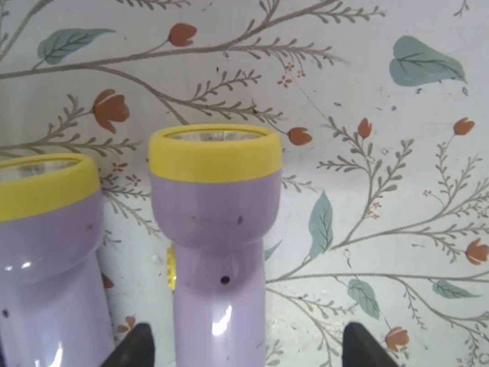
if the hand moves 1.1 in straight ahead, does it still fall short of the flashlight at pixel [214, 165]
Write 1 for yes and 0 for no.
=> 0
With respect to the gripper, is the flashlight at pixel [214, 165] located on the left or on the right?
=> left
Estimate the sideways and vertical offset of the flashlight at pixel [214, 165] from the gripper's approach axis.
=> 0.4 in left and 1.9 in up
